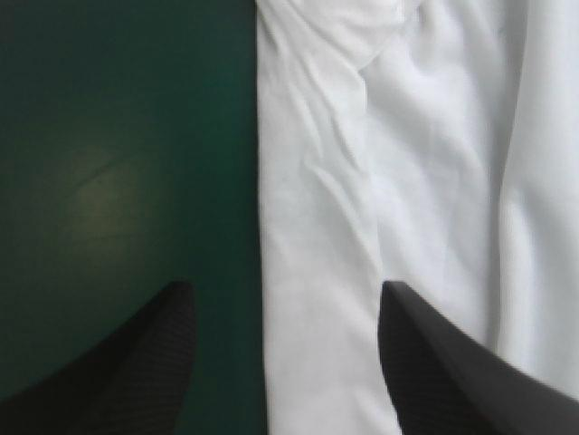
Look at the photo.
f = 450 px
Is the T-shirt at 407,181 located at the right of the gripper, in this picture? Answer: Yep.
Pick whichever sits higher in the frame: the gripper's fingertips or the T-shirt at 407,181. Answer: The T-shirt at 407,181.
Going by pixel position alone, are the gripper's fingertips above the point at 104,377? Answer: Yep.
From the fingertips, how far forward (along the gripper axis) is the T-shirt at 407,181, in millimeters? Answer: 71 millimeters.
